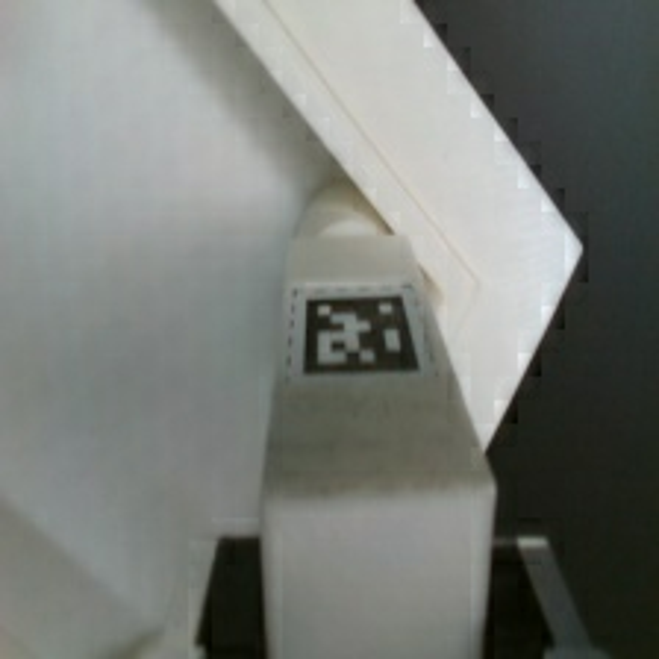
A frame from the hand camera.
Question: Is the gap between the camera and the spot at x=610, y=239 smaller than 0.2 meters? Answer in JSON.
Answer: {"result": true}

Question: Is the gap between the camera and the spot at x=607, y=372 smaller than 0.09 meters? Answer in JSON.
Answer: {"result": false}

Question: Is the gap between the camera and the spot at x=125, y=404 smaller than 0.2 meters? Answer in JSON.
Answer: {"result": true}

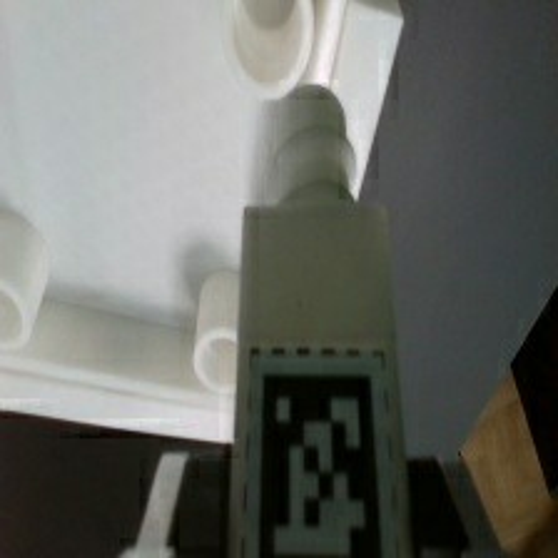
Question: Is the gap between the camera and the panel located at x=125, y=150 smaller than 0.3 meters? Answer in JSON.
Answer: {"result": true}

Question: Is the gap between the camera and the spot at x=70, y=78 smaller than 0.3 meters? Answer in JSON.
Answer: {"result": true}

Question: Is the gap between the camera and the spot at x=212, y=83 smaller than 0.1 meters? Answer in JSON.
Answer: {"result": false}

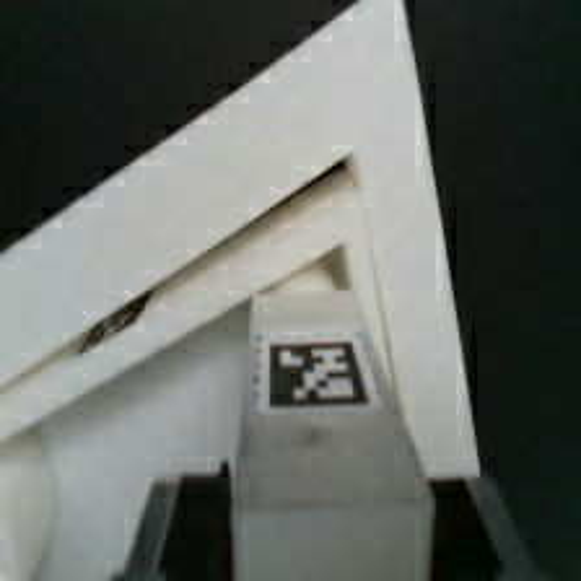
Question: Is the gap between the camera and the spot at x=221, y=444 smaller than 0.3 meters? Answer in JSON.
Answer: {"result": true}

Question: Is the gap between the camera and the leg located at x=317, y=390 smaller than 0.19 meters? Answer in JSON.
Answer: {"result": true}

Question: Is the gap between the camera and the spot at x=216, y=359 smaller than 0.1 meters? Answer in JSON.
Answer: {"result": false}

